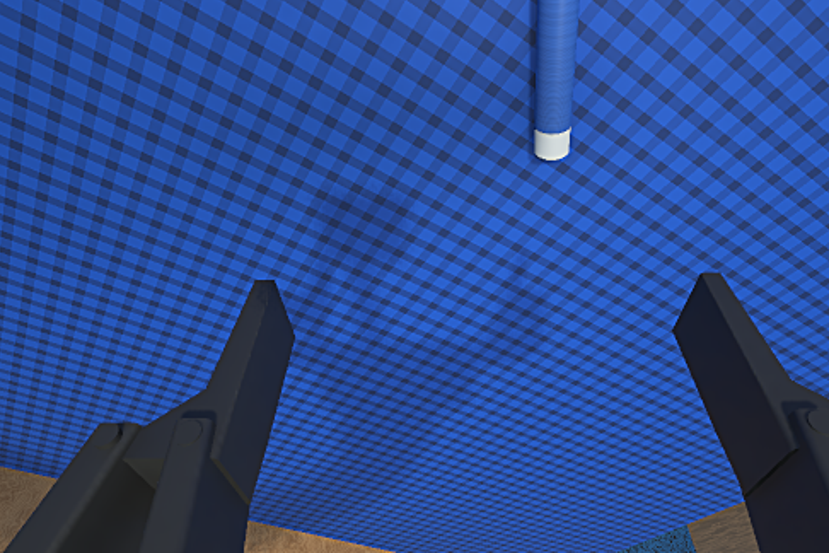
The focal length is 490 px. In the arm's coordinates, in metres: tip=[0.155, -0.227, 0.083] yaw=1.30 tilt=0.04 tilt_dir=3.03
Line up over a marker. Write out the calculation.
Marker: at (556, 43)
Where the gripper would land: (467, 92)
Error right in the picture ≈ 0.035 m
Error up in the picture ≈ 0.027 m
Picture right, in the arm's axes = (cos(yaw), sin(yaw)) = (cos(1.30), sin(1.30)) = (0.267, 0.964)
Picture up, in the arm's axes = (-sin(yaw), cos(yaw)) = (-0.964, 0.267)
Move = error right × picture right + error up × picture up = 0.035 × (0.267, 0.964) + 0.027 × (-0.964, 0.267) = (-0.017, 0.041) m
Goal = tip + move = (0.155, -0.227) + (-0.017, 0.041) = (0.138, -0.186) m
Distance to move = √((-0.017)² + 0.041²) = 0.044 m
Lined up already (within 0.02 m)? 0.044 ≥ 0.02, so no
